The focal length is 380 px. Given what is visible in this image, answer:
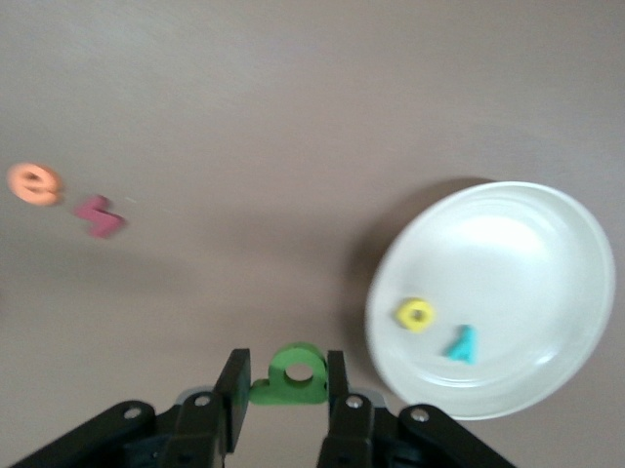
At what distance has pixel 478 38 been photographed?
265mm

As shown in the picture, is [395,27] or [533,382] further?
[533,382]

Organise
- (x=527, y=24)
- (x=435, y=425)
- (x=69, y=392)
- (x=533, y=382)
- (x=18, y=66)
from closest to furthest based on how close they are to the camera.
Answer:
1. (x=435, y=425)
2. (x=18, y=66)
3. (x=527, y=24)
4. (x=69, y=392)
5. (x=533, y=382)

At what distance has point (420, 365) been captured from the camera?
0.313 metres

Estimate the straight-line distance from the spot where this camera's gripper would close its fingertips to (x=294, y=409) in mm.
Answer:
178

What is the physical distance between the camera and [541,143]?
28.9 centimetres

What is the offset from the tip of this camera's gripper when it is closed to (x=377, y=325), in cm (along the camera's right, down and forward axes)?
(5.8, 0.9, 12.3)

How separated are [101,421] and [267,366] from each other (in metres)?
0.208

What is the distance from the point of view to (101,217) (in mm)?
257

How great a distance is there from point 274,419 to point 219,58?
0.933ft

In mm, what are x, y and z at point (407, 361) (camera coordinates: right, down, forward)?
(76, 103, 309)

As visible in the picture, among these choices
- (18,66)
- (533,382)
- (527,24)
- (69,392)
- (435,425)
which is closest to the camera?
(435,425)

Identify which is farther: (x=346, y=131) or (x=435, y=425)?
(x=346, y=131)

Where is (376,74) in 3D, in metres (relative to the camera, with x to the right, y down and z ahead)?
(0.043, -0.113, 0.263)

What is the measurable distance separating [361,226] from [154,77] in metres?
0.176

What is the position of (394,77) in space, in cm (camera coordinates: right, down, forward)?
(5.6, -11.1, 26.5)

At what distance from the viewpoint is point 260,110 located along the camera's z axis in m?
0.260

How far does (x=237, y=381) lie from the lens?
0.134m

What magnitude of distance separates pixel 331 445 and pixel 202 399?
0.047 meters

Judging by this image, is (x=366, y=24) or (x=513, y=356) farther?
(x=513, y=356)

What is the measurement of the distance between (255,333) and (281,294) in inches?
1.52

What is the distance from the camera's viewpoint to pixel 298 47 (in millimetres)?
253

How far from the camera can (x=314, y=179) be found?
0.275m

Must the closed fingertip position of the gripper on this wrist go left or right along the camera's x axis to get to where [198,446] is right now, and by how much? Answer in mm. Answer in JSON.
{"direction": "left", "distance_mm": 17}

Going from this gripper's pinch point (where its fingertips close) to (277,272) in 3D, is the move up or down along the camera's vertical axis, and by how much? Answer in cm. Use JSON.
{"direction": "up", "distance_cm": 3.2}

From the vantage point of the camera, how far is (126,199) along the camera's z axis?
0.263 metres

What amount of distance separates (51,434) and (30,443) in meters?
0.017
